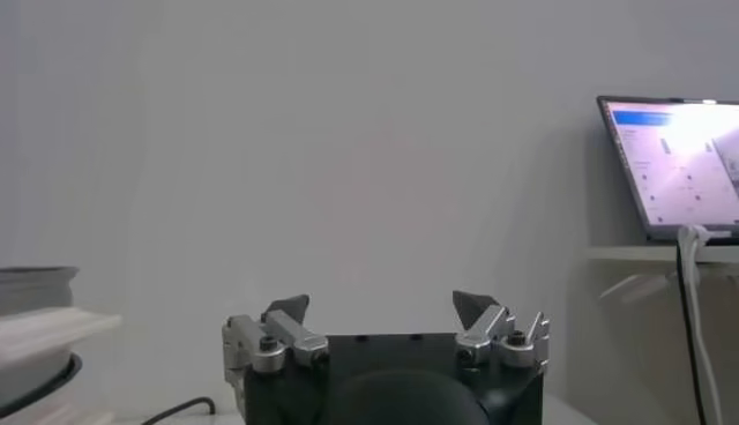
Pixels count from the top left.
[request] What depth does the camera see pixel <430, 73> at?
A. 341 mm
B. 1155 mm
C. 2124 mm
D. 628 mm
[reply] D
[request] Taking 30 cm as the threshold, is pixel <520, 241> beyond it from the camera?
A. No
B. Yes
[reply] B
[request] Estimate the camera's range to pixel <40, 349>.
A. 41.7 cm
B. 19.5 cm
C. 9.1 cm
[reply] B
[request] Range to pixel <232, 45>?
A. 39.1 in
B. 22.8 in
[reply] B
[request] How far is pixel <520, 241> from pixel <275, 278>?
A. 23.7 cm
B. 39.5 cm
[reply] B
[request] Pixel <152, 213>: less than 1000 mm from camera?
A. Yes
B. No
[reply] A
